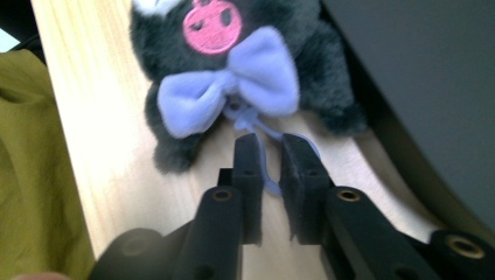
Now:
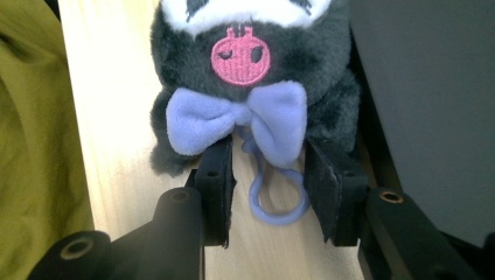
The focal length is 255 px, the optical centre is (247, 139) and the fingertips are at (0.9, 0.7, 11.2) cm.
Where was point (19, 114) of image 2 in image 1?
[9, 153]
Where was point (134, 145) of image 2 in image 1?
[128, 147]
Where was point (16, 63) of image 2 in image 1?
[4, 105]
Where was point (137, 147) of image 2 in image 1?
[131, 150]
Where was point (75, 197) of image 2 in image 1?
[72, 231]
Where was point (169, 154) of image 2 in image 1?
[170, 148]
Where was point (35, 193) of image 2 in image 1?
[29, 232]
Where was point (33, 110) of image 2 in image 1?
[22, 146]
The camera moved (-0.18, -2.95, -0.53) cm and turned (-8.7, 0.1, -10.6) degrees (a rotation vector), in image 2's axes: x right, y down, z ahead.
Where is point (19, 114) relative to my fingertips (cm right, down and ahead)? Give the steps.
In image 1: (9, 153)
Lens distortion: small
Corrected for the turn = (9, 153) rotated by (8.7, -0.1, 10.6) degrees = (9, 69)
Shift in y = 69 − 114 = -45 px
Pixels from centre = 69 − 139 = -70 px
Depth = (focal length × move down − pixels from centre × move ahead) / shift = (255 × (-2.95) − (-70) × (-0.53)) / (-45) = (-752.25 − 37.1) / (-45) = -789.35 / (-45) = 17.5 cm
Right of the camera ≈ -15.8 cm
Down from the camera ≈ -1.7 cm
Offset = (right, down, depth) − fingertips = (-15.8, -1.7, 17.5) − (0.9, 0.7, 11.2) = (-16.7, -2.4, 6.3) cm
Between the fingers? no
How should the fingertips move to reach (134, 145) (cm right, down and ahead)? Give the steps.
In image 1: (128, 147)
Lens distortion: small
Corrected for the turn = (128, 147) rotated by (8.7, -0.1, 10.6) degrees = (130, 86)
Shift in y = 86 − 145 = -59 px
Pixels from centre = 86 − 139 = -53 px
Depth = (focal length × move down − pixels from centre × move ahead) / shift = (255 × (-2.95) − (-53) × (-0.53)) / (-59) = (-752.25 − 28.09) / (-59) = -780.34 / (-59) = 13.2 cm
Right of the camera = (x − centre x) × depth / focal length = (134 − 247) × 13.2 / 255 = -5.8 cm
Down from the camera = (y − centre y) × depth / focal length = (145 − 139) × 13.2 / 255 = 0.3 cm
Offset = (right, down, depth) − fingertips = (-5.8, 0.3, 13.2) − (0.9, 0.7, 11.2) = (-6.7, -0.4, 2.0) cm
Between the fingers? no
